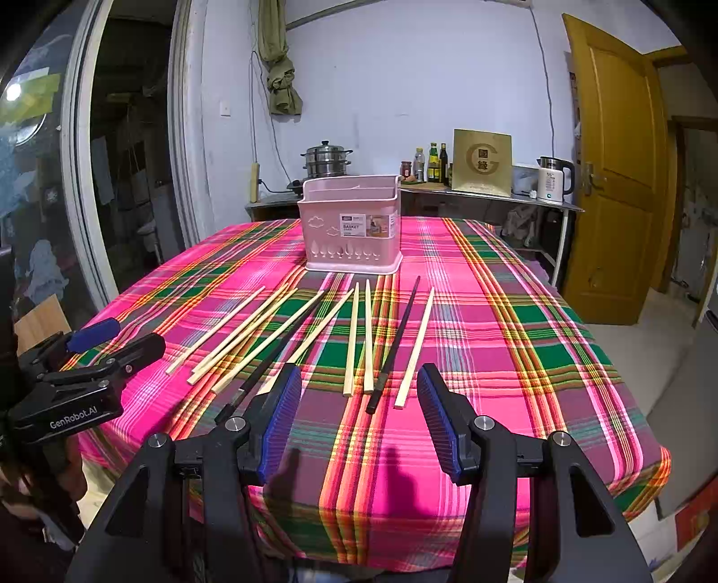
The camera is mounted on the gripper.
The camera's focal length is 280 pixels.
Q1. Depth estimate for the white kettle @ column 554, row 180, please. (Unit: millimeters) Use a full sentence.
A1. Relative to the camera, the white kettle @ column 554, row 180 sits at a depth of 988 mm.

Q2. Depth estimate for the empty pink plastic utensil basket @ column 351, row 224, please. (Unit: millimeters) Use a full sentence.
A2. Relative to the camera, the empty pink plastic utensil basket @ column 351, row 224 sits at a depth of 382 mm.

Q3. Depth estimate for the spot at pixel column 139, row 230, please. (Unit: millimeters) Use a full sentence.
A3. Relative to the camera, the spot at pixel column 139, row 230 sits at a depth of 2038 mm.

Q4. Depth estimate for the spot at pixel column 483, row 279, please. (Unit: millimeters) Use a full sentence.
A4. Relative to the camera, the spot at pixel column 483, row 279 sits at a depth of 369 mm.

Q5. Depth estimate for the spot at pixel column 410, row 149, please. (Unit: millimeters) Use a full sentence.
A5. Relative to the camera, the spot at pixel column 410, row 149 sits at a depth of 1526 mm.

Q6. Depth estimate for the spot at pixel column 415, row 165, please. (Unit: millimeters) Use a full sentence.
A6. Relative to the camera, the spot at pixel column 415, row 165 sits at a depth of 1544 mm.

